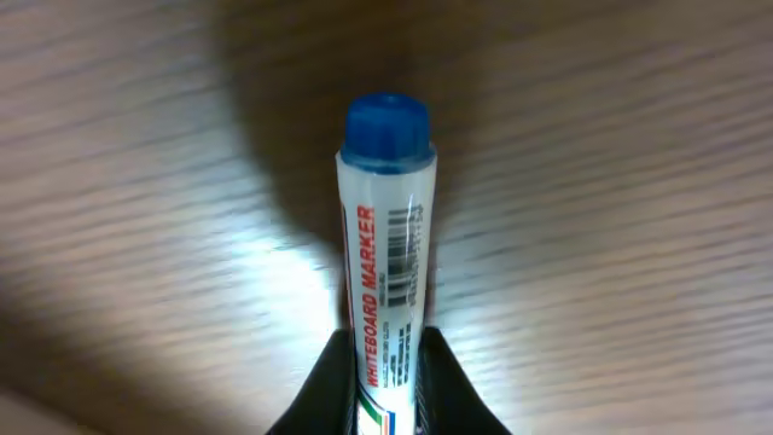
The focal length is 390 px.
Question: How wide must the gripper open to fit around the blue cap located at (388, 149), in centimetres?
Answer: About 1.2 cm across.

